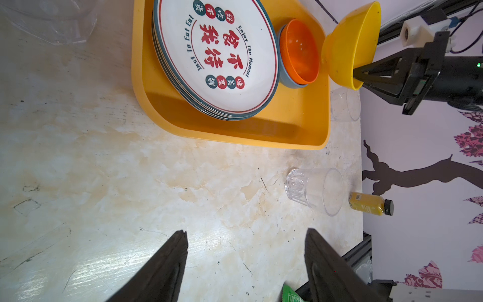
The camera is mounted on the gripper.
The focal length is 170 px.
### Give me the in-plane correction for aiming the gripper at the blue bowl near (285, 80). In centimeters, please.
8.7 cm right and 4.4 cm up, then it's aligned.

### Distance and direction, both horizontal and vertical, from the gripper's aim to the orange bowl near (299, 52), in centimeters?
Jog 11.9 cm right and 8.8 cm up.

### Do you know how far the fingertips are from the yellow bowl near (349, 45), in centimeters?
My estimate: 26.6 cm.

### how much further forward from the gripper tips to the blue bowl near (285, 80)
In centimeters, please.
Roughly 28.4 cm ahead of the tips.

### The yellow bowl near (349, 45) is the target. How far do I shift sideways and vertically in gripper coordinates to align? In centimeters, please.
To line the gripper up with the yellow bowl near (349, 45) in its own frame, it should move 14.8 cm right and 9.6 cm up.

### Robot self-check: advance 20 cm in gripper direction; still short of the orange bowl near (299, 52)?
yes

